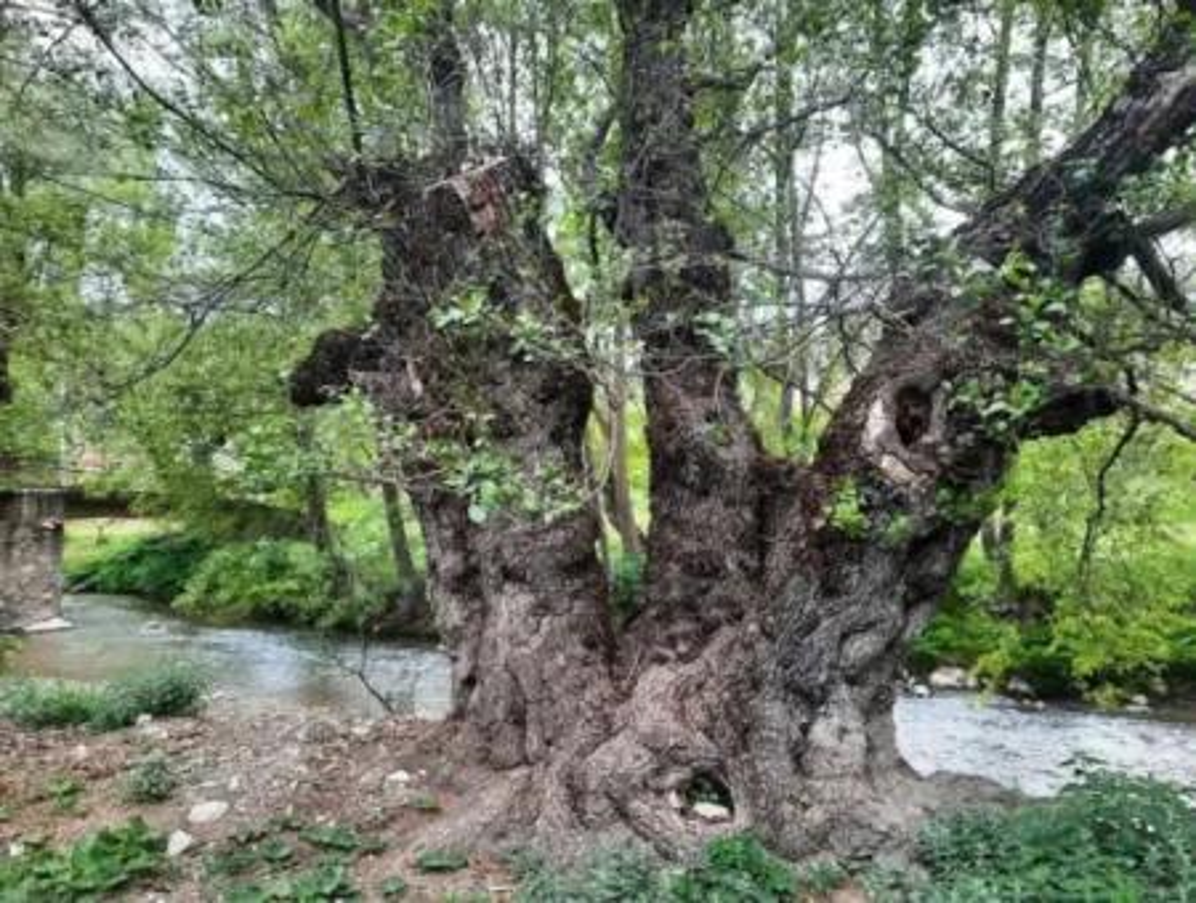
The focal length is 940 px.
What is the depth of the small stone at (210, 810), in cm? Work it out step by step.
Endpoints: (187, 816), (229, 806)
Actual size ≈ 20.5 cm
Apparent size = sqrt((229 - 187)^2 + (816 - 806)^2) = 43 px
Depth = focal length * actual size / apparent size = 940 * 20.5 / 43 = 448.1 cm
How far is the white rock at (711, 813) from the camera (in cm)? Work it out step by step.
Endpoints: (692, 807), (731, 817)
Actual size ≈ 17.6 cm
Apparent size = sqrt((731 - 692)^2 + (817 - 807)^2) = 40 px
Depth = focal length * actual size / apparent size = 940 * 17.6 / 40 = 413.6 cm
